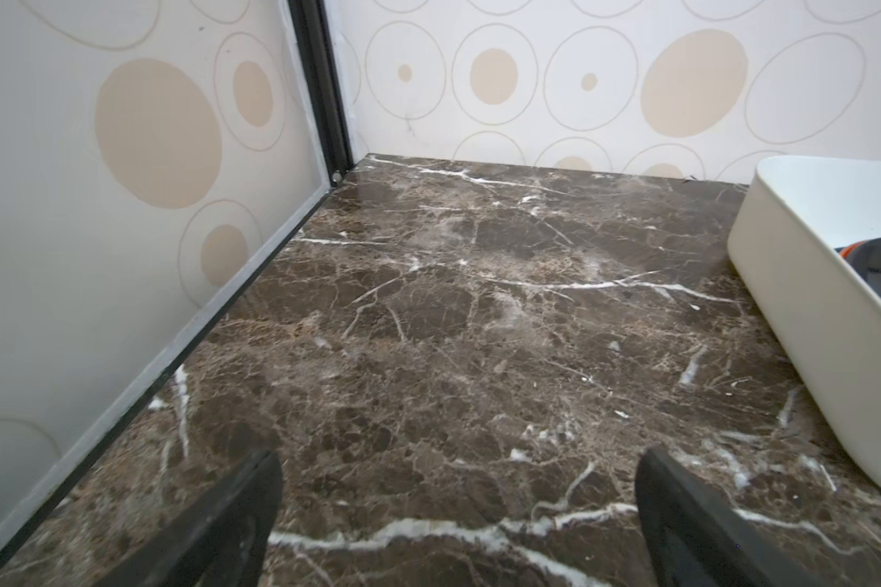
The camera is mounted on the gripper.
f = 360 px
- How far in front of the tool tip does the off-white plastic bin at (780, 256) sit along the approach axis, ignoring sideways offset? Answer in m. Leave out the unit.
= 0.16
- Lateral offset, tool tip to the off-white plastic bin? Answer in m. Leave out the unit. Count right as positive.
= 0.23
